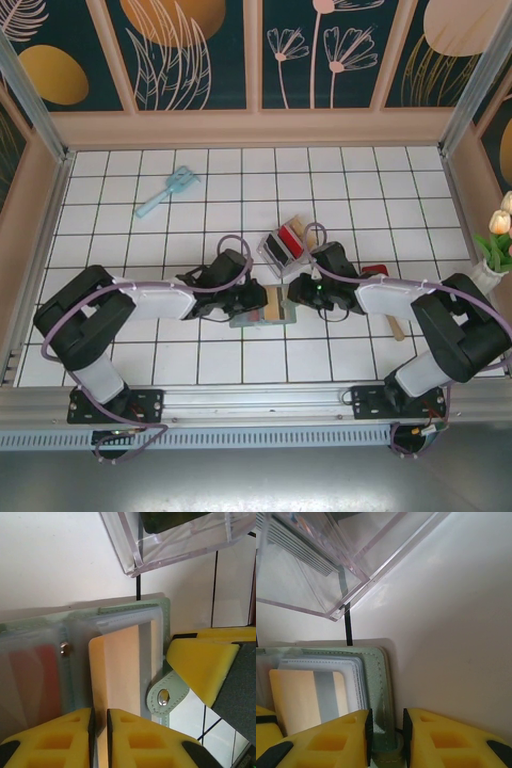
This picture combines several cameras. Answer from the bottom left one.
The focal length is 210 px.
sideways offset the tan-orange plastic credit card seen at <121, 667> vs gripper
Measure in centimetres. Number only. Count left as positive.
-1.0
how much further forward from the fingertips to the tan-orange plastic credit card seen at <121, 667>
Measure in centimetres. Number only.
2.0
